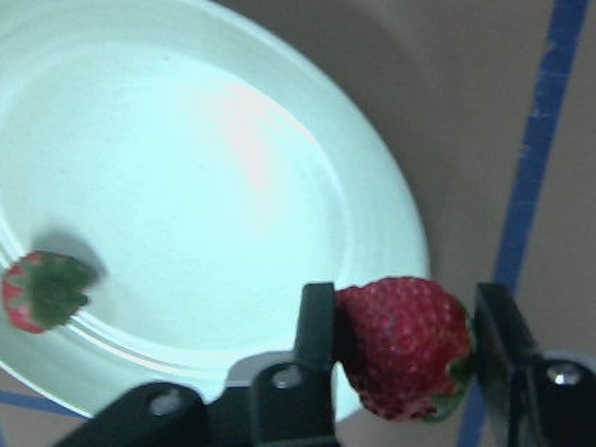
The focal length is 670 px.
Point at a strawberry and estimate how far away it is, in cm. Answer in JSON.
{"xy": [403, 331], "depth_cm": 14.2}
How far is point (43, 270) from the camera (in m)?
0.26
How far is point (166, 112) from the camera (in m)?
0.23
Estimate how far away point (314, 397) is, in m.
0.11
